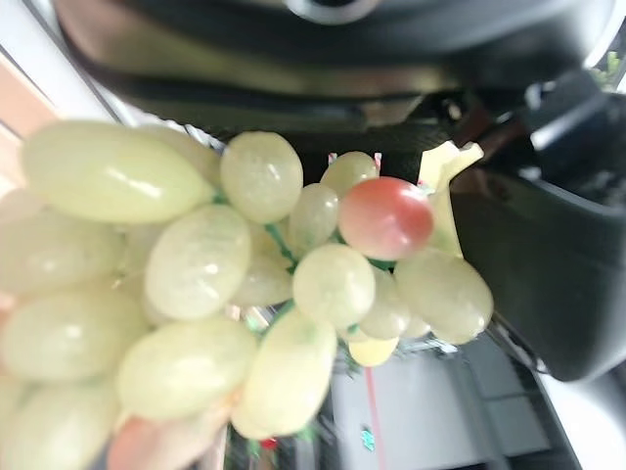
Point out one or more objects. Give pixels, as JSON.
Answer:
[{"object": "grapes", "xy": [204, 285]}]

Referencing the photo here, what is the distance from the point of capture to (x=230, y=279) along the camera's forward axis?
6.8 cm

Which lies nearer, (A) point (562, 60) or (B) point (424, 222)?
(A) point (562, 60)

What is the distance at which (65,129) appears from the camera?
0.184 ft

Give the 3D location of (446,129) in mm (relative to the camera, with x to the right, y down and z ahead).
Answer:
(25, -25, 64)

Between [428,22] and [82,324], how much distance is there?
8.7 centimetres

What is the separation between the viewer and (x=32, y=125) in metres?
0.33

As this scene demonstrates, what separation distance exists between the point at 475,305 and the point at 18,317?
0.10 meters

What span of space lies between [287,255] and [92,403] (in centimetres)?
5.9

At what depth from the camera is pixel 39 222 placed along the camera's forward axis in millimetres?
69

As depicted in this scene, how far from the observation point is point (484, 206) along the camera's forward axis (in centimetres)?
6.5

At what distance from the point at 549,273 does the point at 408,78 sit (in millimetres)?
47

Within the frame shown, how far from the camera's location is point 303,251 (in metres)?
0.08

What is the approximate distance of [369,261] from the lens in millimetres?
82

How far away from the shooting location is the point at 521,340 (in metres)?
0.07

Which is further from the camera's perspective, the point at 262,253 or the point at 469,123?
the point at 262,253

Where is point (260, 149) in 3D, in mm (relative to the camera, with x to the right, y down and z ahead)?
(-15, -21, 65)
